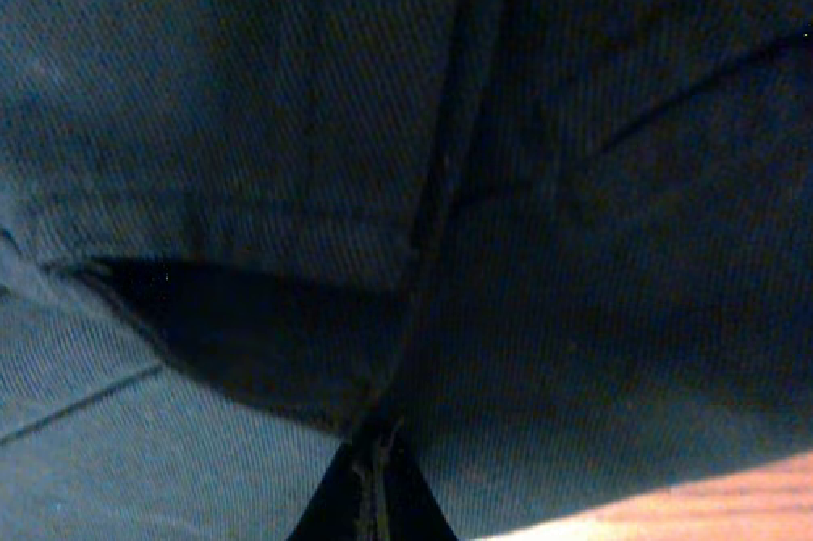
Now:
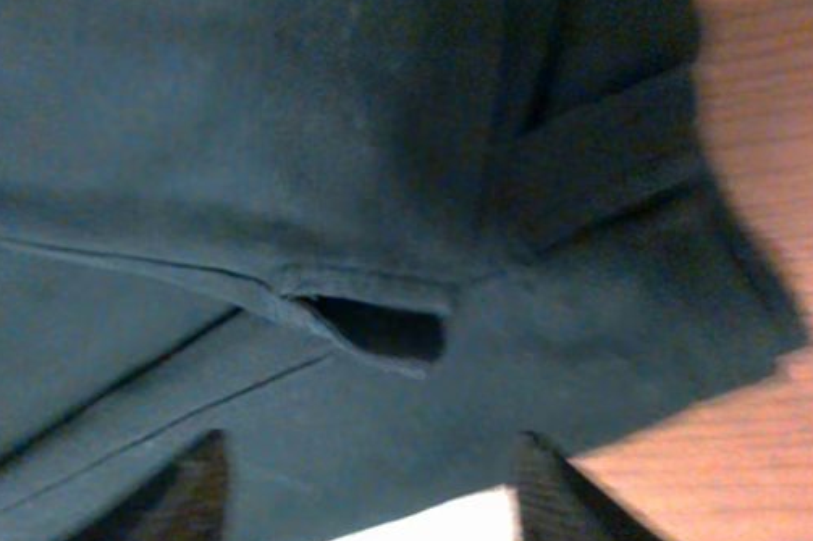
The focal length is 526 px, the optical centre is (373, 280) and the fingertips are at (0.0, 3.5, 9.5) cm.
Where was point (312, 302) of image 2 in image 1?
[104, 278]
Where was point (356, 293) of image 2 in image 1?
[196, 247]
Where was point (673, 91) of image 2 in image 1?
out of view
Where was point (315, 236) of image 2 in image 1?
[91, 129]
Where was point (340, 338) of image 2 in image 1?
[161, 349]
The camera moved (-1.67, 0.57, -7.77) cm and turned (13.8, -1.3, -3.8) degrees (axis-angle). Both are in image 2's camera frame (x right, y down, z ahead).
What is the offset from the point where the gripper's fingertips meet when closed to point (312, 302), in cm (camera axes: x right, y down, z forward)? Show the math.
Same point in image 1: (104, 278)
Lens distortion: small
With the camera's turn undone = (104, 278) rotated by (-13.8, 1.3, 3.8) degrees = (109, 388)
Parallax in x = 109 − 312 = -203 px
Pixels from centre = 109 − 373 = -264 px
Depth = (focal length × move right − pixels from centre × move ahead) ÷ parallax = (526 × (-1.67) − (-264) × (-7.77)) ÷ (-203) = (-878.42 − 2051.28) ÷ (-203) = -2929.7 ÷ (-203) = 14.4 cm
Right of the camera = (x − centre x) × depth ÷ focal length = (312 − 373) × 14.4 ÷ 526 = -1.7 cm
Down from the camera = (y − centre y) × depth ÷ focal length = (302 − 280) × 14.4 ÷ 526 = 0.6 cm
From the fingertips = (right, down, depth) − fingertips = (-1.7, 0.6, 14.4) − (0.0, 3.5, 9.5) = (-1.7, -2.9, 4.9) cm
Between the fingers? no
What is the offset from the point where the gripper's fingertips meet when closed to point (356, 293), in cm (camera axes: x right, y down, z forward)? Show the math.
Same point in image 1: (196, 247)
Lens distortion: small
With the camera's turn undone = (196, 247) rotated by (-13.8, 1.3, 3.8) degrees = (206, 363)
Parallax in x = 206 − 356 = -150 px
Pixels from centre = 206 − 373 = -167 px
Depth = (focal length × move right − pixels from centre × move ahead) ÷ parallax = (526 × (-1.67) − (-167) × (-7.77)) ÷ (-150) = (-878.42 − 1297.59) ÷ (-150) = -2176.01 ÷ (-150) = 14.5 cm
Right of the camera = (x − centre x) × depth ÷ focal length = (356 − 373) × 14.5 ÷ 526 = -0.5 cm
Down from the camera = (y − centre y) × depth ÷ focal length = (293 − 280) × 14.5 ÷ 526 = 0.4 cm
From the fingertips = (right, down, depth) − fingertips = (-0.5, 0.4, 14.5) − (0.0, 3.5, 9.5) = (-0.5, -3.1, 5.0) cm
Between the fingers? no
